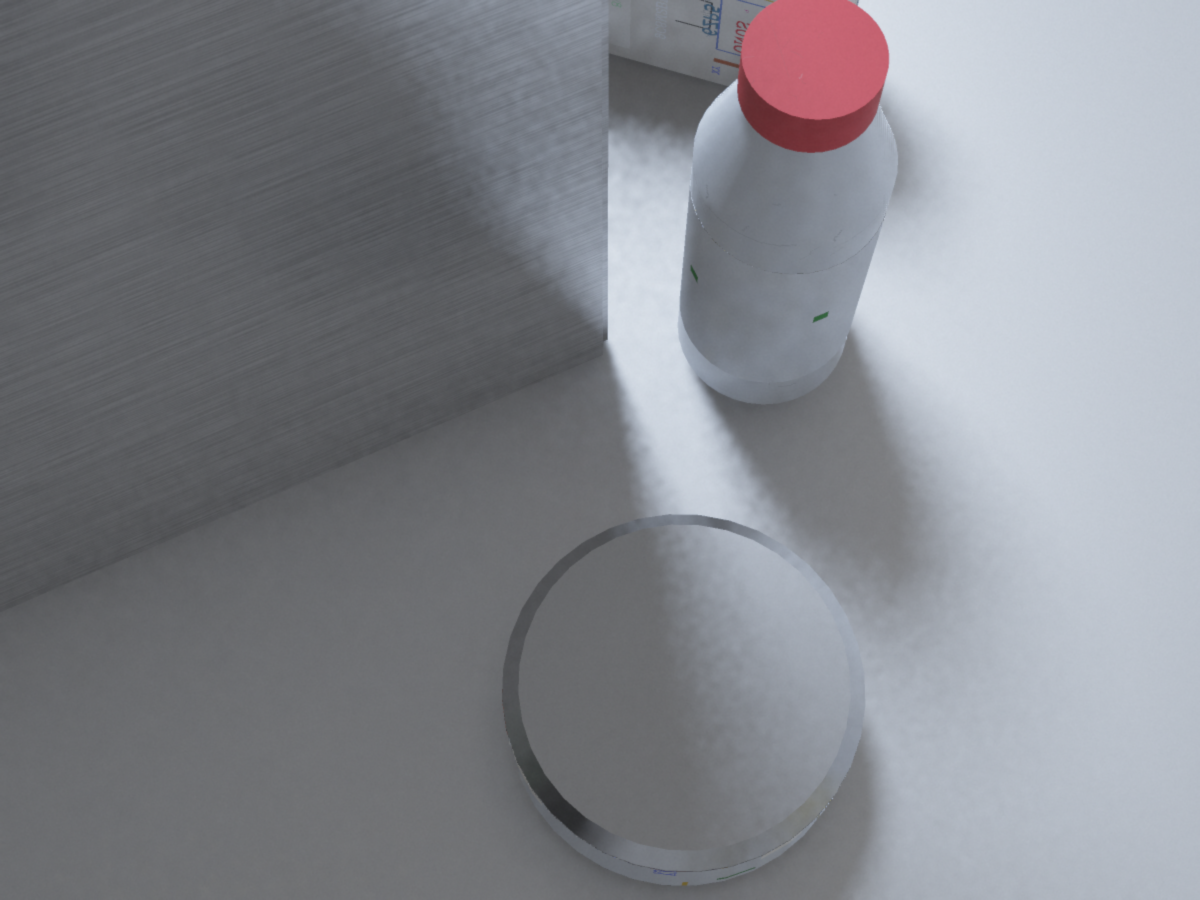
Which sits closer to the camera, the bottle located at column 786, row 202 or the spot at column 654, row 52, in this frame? bottle located at column 786, row 202
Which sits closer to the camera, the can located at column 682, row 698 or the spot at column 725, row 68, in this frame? can located at column 682, row 698
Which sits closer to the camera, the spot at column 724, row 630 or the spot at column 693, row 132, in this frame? spot at column 724, row 630
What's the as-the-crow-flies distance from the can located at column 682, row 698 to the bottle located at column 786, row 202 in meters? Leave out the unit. 0.116
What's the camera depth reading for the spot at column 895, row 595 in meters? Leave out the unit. 0.449
